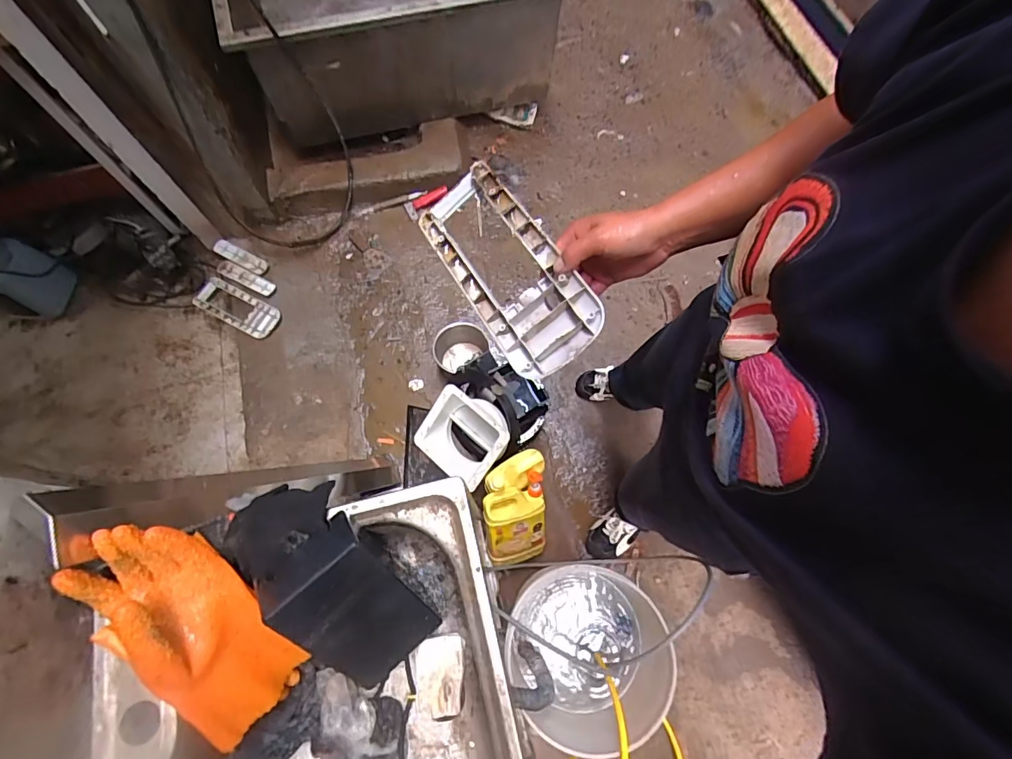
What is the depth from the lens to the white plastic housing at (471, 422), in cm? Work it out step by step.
Opposite edges: (429, 410), (499, 459)
Physical span across the line of sight ≈ 20.5 cm
Apparent span = √((499 - 429)² + (459 - 410)²) = 85 px
Focal length ≈ 480 px
Distance from the camera = focal length × physical span / apparent span = 480 × 20.5 / 85 = 115.8 cm
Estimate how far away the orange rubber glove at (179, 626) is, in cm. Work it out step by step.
Opposite edges: (92, 533), (273, 708)
Physical span across the line of sight ≈ 26.8 cm
Apparent span = √((273 - 92)² + (708 - 533)²) = 252 px
Distance from the camera = focal length × physical span / apparent span = 480 × 26.8 / 252 = 51.0 cm
